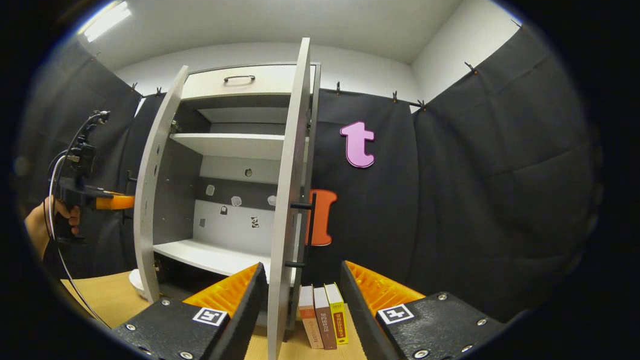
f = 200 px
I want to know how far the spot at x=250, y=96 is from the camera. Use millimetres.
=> roughly 480 mm
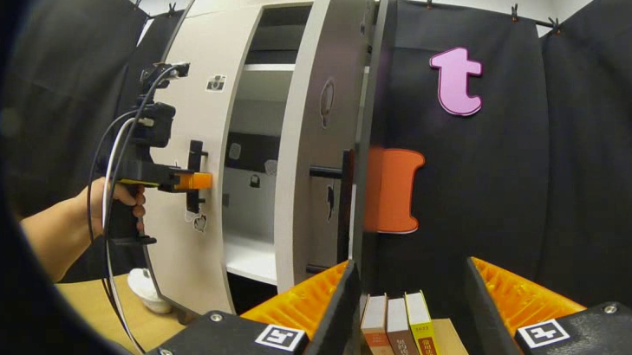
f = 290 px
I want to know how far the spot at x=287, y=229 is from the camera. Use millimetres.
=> roughly 168 mm
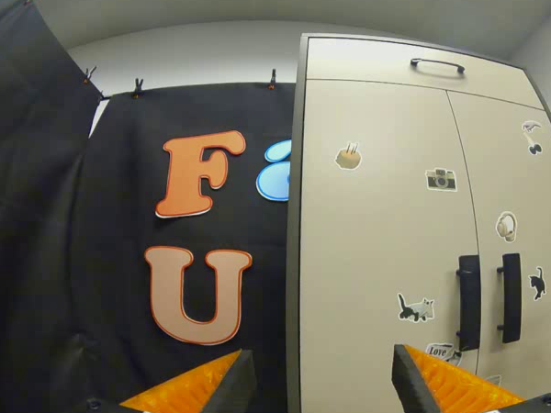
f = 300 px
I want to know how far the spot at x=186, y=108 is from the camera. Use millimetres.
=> roughly 1014 mm
